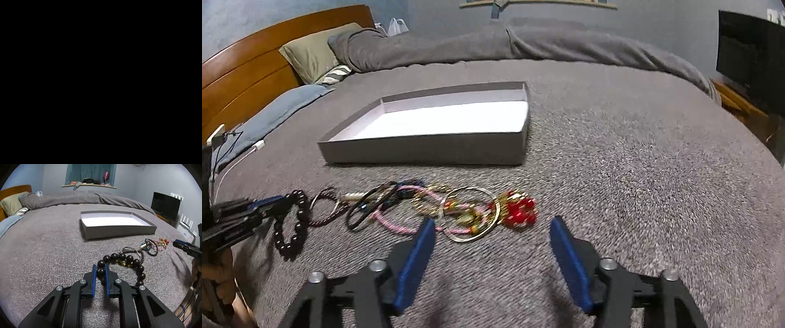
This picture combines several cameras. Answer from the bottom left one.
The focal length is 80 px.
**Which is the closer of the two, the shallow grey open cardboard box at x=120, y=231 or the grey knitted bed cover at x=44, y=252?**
the grey knitted bed cover

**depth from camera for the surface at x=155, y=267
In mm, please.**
147 millimeters

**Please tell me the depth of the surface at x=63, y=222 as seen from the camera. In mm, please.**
294 millimeters

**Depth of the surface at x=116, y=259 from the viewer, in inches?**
5.7 inches

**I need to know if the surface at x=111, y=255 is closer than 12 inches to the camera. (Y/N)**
Y

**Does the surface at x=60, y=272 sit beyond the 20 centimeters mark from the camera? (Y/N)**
N

